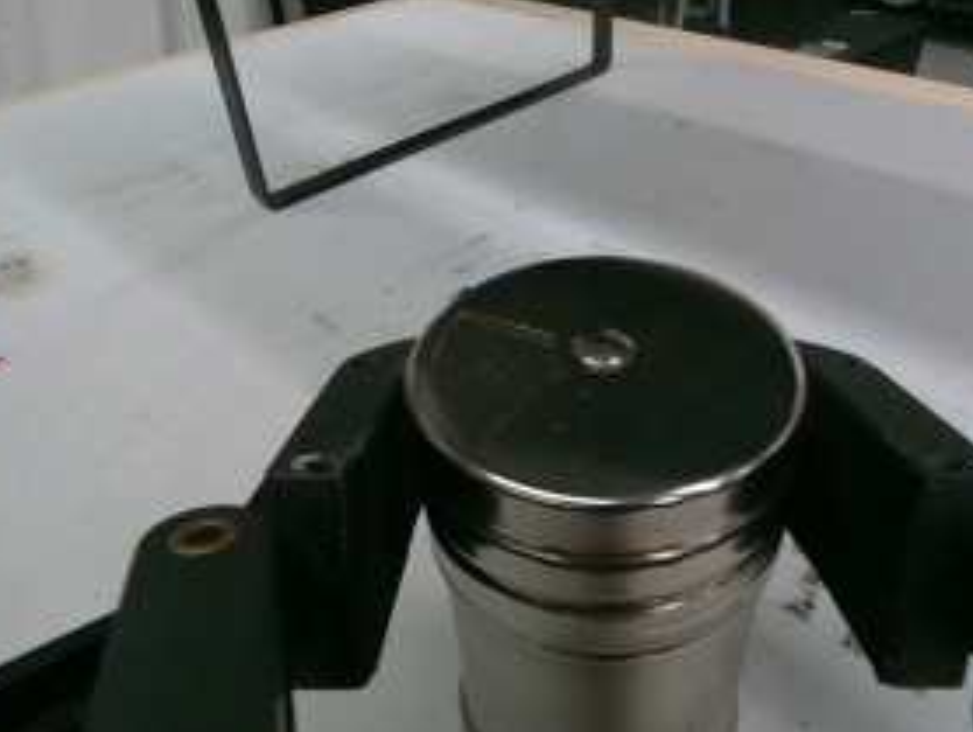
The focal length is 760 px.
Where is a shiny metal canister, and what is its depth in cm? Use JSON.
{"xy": [607, 387], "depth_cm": 7.9}
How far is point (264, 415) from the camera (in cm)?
19.1
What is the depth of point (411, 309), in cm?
22.5
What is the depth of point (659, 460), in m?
0.071
